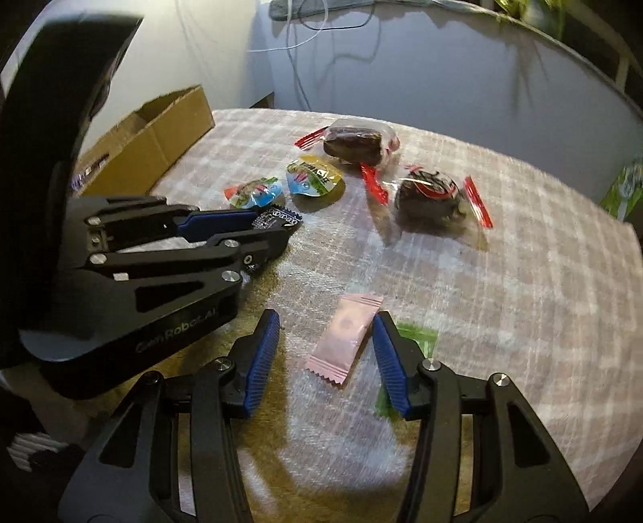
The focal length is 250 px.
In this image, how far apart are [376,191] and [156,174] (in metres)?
0.23

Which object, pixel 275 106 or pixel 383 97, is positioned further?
pixel 275 106

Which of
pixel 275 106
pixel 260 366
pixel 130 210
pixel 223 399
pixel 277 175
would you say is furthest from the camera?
pixel 275 106

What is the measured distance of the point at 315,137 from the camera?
7.48 inches

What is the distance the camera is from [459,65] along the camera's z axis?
1.291ft

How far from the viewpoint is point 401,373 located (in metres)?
0.07

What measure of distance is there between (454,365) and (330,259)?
0.308 feet

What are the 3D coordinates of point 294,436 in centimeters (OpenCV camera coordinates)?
(-1.3, 8.6, 9.3)

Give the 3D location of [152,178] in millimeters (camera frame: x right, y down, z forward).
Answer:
(-183, -82, 211)

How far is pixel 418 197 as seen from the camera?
0.14 meters

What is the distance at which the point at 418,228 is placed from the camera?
6.14 inches

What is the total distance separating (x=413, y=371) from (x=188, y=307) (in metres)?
0.08

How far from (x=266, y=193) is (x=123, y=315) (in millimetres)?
129

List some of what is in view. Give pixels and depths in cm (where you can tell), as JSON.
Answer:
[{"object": "black packet", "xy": [277, 217], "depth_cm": 16.1}, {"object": "green packet", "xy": [418, 336]}, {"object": "pink candy packet", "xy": [346, 338], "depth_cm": 11.5}]

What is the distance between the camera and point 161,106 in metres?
0.27

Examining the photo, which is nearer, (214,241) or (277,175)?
(214,241)

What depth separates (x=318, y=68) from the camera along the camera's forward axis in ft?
1.84

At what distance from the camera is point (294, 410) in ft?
0.33
